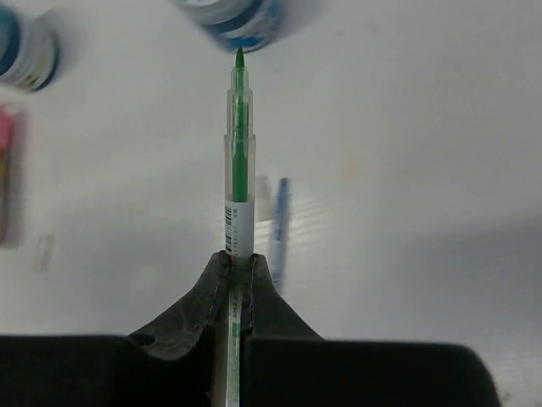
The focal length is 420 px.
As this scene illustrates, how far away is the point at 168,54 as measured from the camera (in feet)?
1.107

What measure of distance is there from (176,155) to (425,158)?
0.186 metres

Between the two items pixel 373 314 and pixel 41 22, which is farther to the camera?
pixel 41 22

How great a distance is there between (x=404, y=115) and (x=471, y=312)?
136 millimetres

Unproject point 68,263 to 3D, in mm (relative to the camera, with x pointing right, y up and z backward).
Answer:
(-180, -53, -358)

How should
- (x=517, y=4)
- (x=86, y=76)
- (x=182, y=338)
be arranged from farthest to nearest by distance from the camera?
(x=86, y=76)
(x=517, y=4)
(x=182, y=338)

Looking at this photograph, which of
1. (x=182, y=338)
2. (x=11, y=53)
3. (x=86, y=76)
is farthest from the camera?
(x=86, y=76)

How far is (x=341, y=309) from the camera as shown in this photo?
0.950ft

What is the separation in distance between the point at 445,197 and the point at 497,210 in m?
0.031

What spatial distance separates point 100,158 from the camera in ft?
1.156

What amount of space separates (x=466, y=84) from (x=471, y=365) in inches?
10.99

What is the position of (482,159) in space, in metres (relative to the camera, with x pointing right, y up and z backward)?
(0.135, 0.028, -0.269)

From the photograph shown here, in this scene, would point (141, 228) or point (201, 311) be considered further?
point (141, 228)

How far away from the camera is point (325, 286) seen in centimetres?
29.3

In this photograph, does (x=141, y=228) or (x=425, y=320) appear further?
(x=141, y=228)

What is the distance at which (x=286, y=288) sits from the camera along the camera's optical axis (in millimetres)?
301

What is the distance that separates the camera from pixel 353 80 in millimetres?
294

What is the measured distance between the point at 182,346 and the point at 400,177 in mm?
241

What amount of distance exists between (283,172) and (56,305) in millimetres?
237

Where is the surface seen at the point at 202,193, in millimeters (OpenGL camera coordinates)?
(-53, 8, -323)

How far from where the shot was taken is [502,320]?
26.2cm

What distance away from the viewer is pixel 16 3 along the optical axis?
1.271ft

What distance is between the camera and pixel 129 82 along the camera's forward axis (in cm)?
34.7
